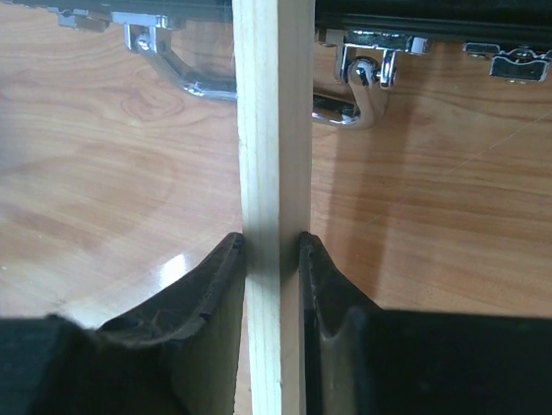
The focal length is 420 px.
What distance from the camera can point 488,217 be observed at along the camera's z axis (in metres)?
0.150

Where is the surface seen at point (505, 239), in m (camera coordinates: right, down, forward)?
(0.082, 0.011, 0.149)

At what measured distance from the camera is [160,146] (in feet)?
0.736

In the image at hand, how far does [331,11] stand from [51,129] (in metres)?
0.221

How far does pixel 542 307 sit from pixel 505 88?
78mm

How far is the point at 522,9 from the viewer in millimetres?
97

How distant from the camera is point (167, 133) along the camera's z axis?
0.719 ft

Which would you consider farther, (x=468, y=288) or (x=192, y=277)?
(x=468, y=288)

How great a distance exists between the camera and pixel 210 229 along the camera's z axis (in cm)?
22.1

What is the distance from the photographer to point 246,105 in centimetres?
11.9

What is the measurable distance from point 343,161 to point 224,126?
0.202 feet

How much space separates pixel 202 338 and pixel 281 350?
0.289 ft

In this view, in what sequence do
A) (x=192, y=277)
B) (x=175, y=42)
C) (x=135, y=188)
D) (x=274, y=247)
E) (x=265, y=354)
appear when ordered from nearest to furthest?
1. (x=192, y=277)
2. (x=274, y=247)
3. (x=265, y=354)
4. (x=175, y=42)
5. (x=135, y=188)

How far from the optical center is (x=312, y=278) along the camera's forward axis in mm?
101

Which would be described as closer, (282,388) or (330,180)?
(282,388)

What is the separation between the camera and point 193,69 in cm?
18.5

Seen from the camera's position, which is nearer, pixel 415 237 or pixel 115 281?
pixel 415 237

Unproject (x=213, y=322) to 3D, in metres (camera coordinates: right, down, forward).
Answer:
(-0.011, 0.021, 0.077)

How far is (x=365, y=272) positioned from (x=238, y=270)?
0.268 feet

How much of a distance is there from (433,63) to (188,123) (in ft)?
0.390

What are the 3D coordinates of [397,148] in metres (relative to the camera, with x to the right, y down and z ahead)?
(0.046, -0.023, 0.160)

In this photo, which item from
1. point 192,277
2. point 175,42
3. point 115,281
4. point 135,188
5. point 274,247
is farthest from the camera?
point 115,281

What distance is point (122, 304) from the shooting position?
0.916 feet
